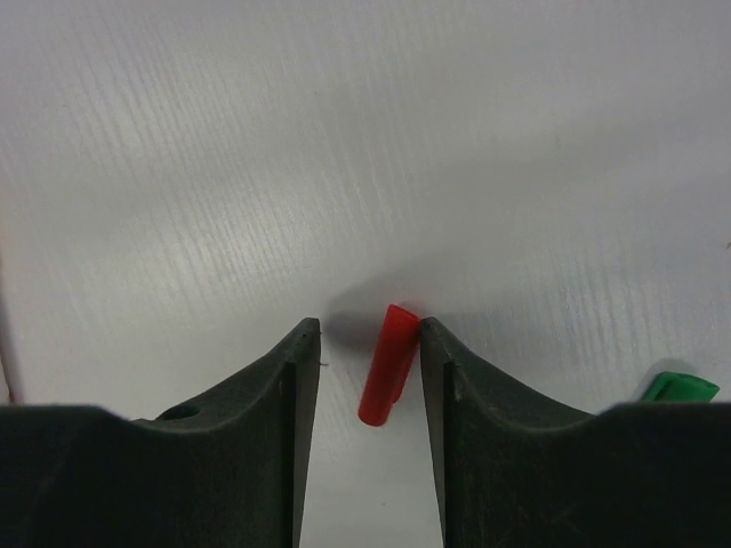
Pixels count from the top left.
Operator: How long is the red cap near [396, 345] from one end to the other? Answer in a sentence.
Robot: The maximum extent of the red cap near [396, 345] is roughly 4.1 centimeters.
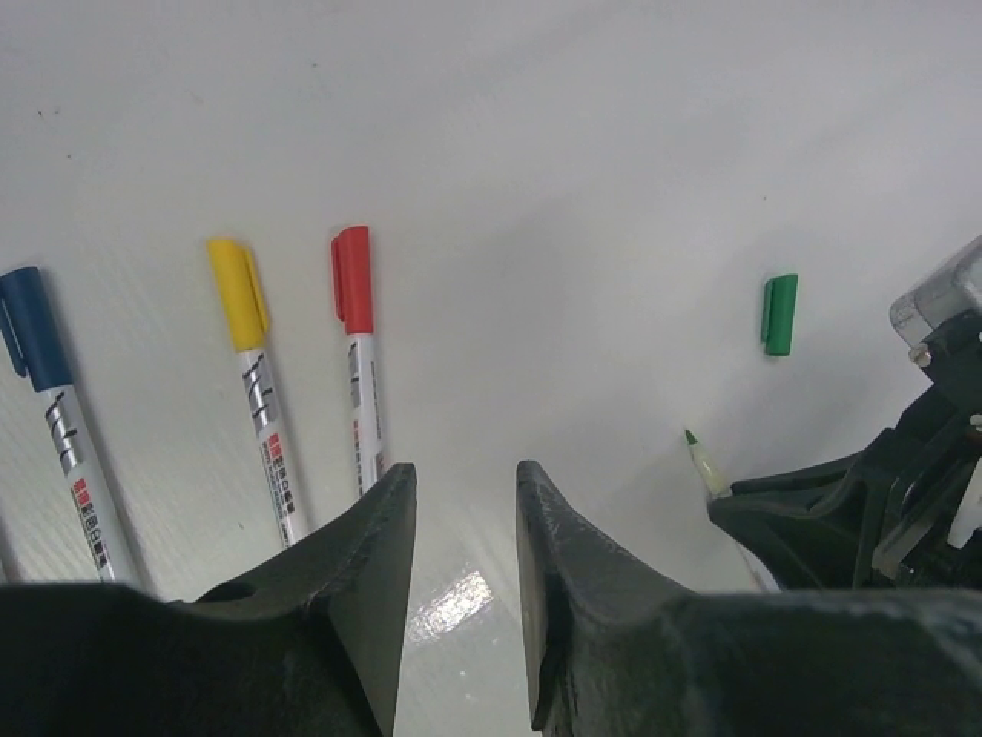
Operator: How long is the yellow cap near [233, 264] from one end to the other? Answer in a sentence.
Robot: The maximum extent of the yellow cap near [233, 264] is roughly 4.0 centimeters.
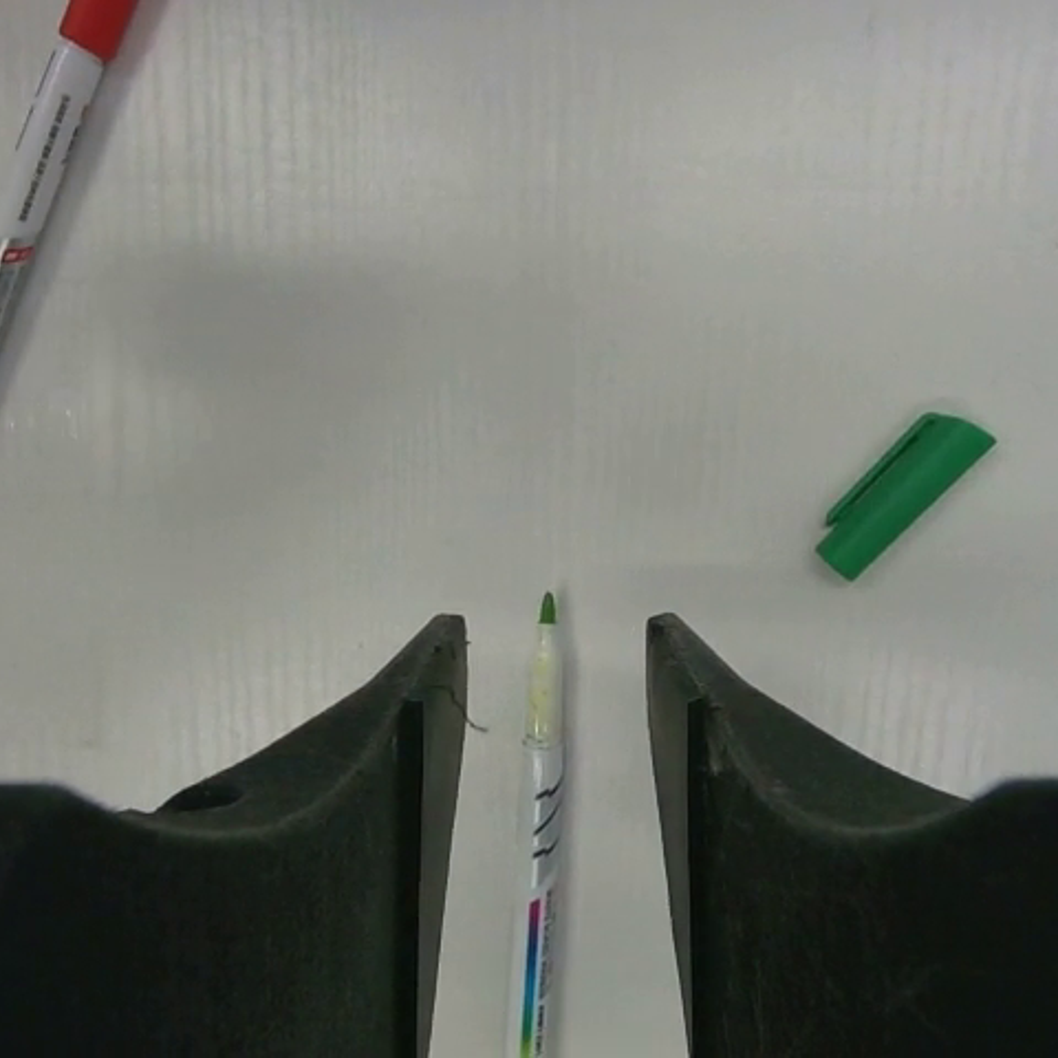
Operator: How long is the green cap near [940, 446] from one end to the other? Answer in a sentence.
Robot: The maximum extent of the green cap near [940, 446] is roughly 4.0 centimeters.
